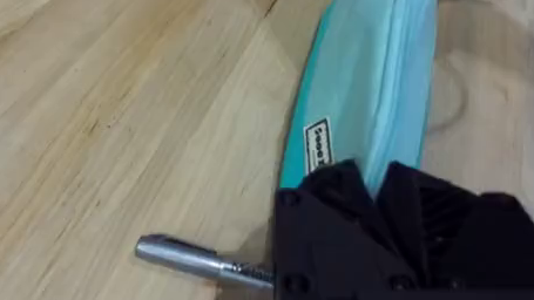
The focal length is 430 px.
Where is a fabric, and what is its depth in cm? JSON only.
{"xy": [362, 101], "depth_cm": 21.3}
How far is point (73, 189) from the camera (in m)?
0.237
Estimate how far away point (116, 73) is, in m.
0.282
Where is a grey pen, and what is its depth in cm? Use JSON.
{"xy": [161, 249], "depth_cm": 22.0}
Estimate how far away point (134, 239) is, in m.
0.230
